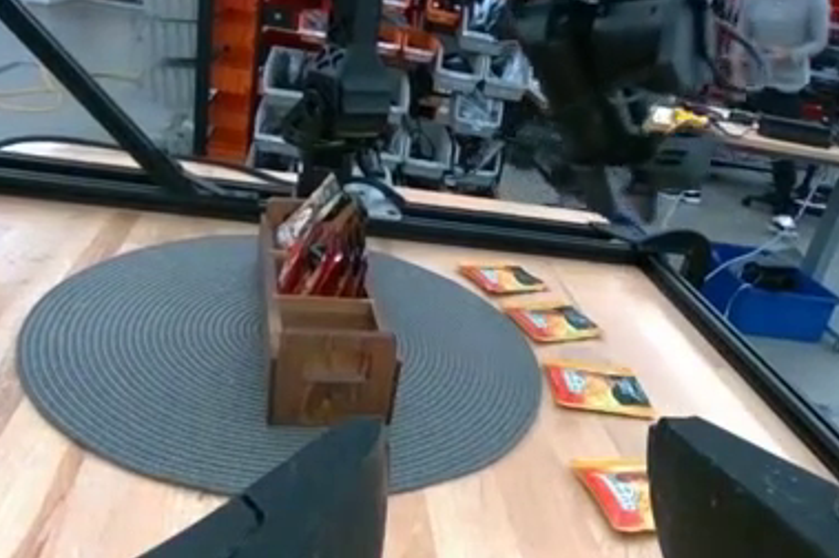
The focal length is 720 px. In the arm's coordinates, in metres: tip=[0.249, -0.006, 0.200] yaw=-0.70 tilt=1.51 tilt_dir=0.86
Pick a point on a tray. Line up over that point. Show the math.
Tray: pixel (328, 339)
Where the gripper would land: below the image
Error right in the image: about -0.060 m
Error up in the image: about 0.290 m
Image right, in the arm's axes = (cos(yaw), sin(yaw)) = (cos(-0.70), sin(-0.70)) = (0.765, -0.644)
Image up, in the arm's axes = (-sin(yaw), cos(yaw)) = (0.644, 0.765)
Move = error right * image right + error up * image up = -0.060 * (0.765, -0.644) + 0.290 * (0.644, 0.765) = (0.141, 0.260) m
Goal = tip + move = (0.249, -0.006) + (0.141, 0.260) = (0.390, 0.254) m
Distance to move = sqrt(0.141^2 + 0.260^2) = 0.296 m
Lined up before the move (within 0.02 m)? 0.296 >= 0.02, so no
